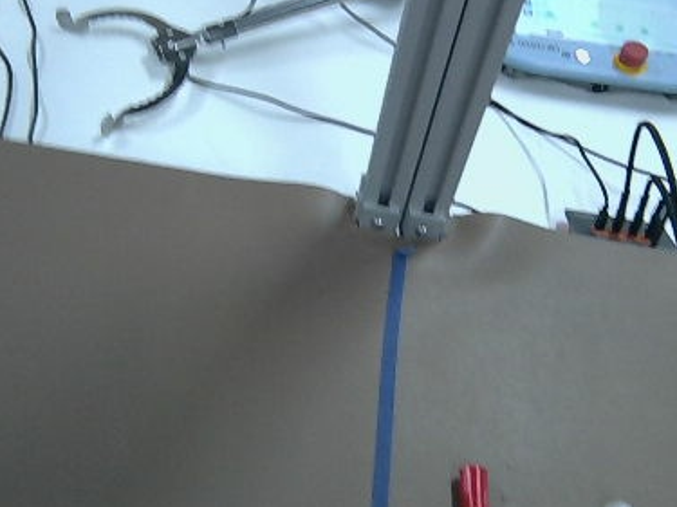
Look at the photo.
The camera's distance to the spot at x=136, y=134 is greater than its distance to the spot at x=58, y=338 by 26.2 cm.
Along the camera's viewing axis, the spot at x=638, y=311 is 59.6 cm out.
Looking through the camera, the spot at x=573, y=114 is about 88.1 cm away.
